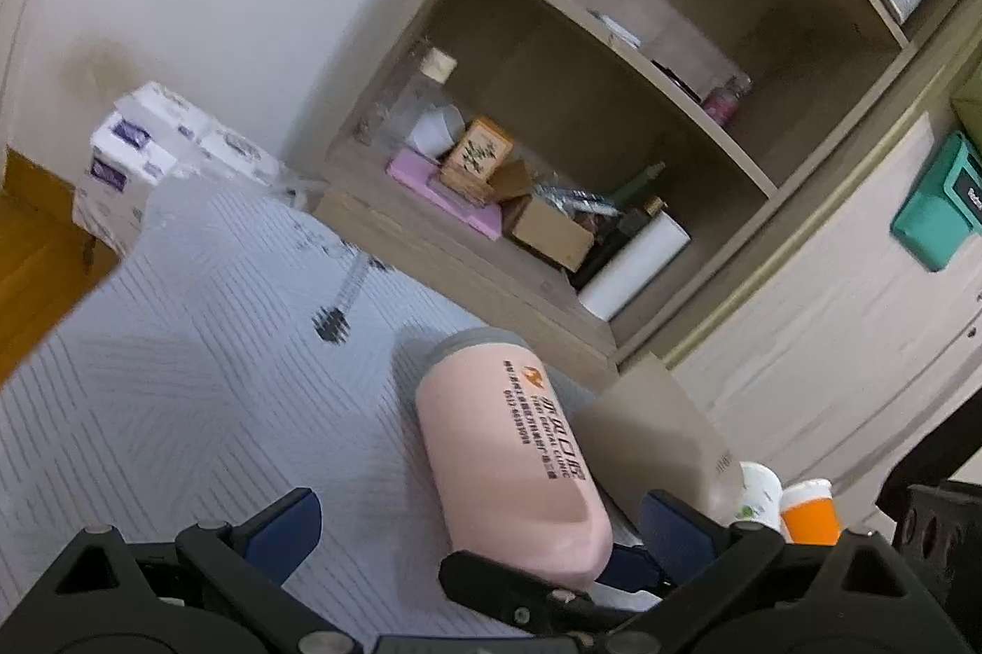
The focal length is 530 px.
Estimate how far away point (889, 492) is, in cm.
67.1
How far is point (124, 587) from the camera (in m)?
0.064
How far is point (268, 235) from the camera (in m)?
0.273
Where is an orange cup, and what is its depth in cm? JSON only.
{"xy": [810, 516], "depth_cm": 37.0}
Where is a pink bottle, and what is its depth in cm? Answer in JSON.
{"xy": [517, 494], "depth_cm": 18.3}
